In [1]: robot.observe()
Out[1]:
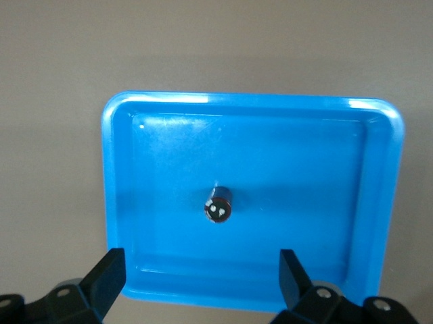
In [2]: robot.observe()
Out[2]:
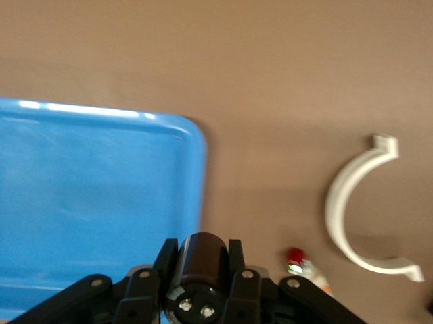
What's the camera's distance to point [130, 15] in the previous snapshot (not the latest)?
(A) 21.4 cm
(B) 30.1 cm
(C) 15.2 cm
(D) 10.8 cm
(B)

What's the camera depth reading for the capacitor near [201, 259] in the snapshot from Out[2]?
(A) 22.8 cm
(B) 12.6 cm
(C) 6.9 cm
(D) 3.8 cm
(B)

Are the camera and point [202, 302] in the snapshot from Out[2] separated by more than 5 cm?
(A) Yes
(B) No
(A)

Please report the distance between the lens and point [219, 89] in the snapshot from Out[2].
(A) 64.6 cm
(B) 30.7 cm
(B)

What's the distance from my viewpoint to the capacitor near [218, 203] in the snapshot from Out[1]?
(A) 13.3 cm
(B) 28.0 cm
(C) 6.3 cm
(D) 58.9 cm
(B)

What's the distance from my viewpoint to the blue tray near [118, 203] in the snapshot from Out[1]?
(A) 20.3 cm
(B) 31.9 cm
(B)

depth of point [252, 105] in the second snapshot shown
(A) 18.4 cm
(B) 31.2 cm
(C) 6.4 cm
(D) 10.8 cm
(B)

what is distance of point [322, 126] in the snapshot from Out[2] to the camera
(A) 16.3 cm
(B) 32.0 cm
(B)

